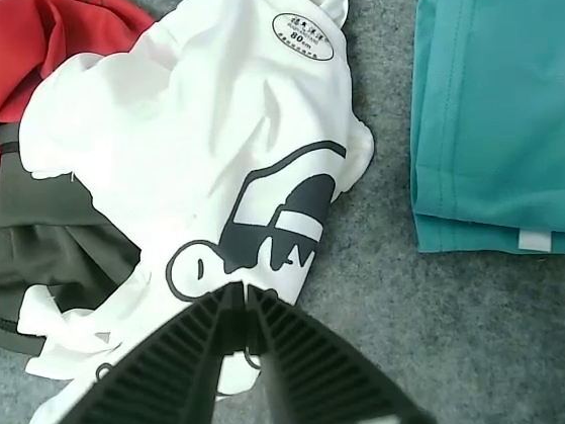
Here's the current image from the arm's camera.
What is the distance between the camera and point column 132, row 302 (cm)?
The depth is 21.9 cm.

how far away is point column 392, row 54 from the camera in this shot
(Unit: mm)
256 mm or so.

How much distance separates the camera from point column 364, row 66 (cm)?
Around 25.8 cm.

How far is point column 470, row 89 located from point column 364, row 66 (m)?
They're about 0.058 m apart.

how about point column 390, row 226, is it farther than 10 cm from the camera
yep

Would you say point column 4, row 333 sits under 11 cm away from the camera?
nope

